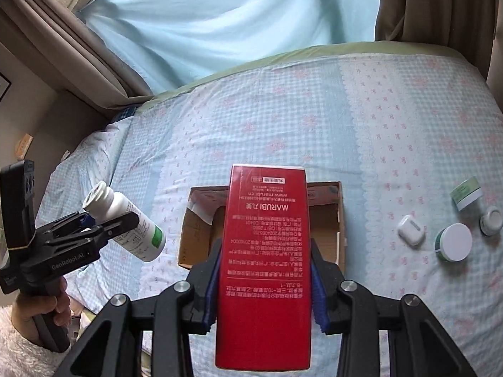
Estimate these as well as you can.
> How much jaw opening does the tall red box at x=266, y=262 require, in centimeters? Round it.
Around 4 cm, I'd say.
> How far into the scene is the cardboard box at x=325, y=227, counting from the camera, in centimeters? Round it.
Looks like 42 cm.
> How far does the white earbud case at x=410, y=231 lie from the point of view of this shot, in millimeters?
Depth: 337 mm.
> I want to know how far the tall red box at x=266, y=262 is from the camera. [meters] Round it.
That's 0.09 m.
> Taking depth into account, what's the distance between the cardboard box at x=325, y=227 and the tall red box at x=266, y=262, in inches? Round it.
Roughly 14 in in a straight line.
